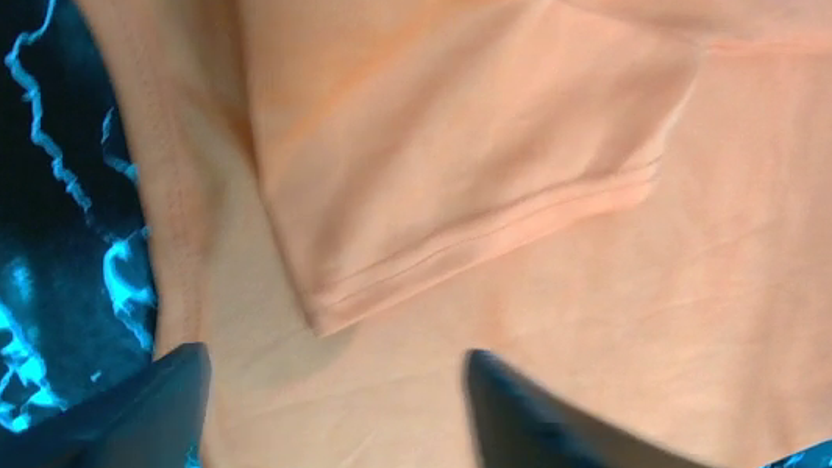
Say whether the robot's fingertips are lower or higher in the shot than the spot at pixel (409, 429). Higher.
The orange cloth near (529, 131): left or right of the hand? Right.
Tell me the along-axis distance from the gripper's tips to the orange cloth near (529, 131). 10.3 centimeters.
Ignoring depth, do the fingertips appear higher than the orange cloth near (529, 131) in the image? No.
